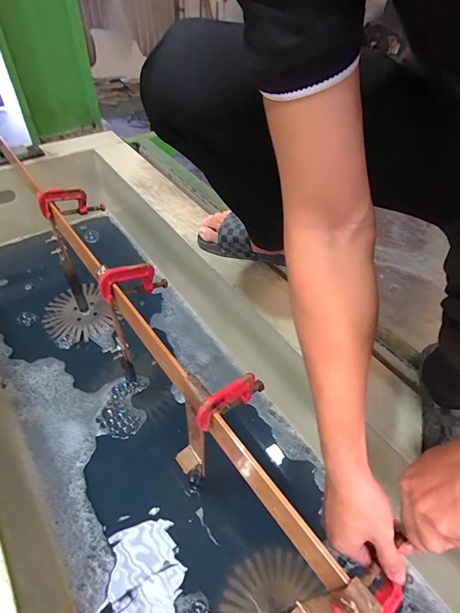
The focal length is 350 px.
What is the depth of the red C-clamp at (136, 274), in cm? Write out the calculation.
Edges: (102, 298), (166, 281)
Actual size ≈ 11.0 cm
Size in pixels = √((166 - 102)² + (298 - 281)²) = 66 px
Distance from the camera = focal length × actual size / size in pixels = 350 × 11.0 / 66 = 58.3 cm
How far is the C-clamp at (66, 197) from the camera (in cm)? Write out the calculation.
Edges: (42, 213), (103, 205)
Actual size ≈ 12.8 cm
Size in pixels = √((103 - 42)² + (213 - 205)²) = 62 px
Distance from the camera = focal length × actual size / size in pixels = 350 × 12.8 / 62 = 72.3 cm
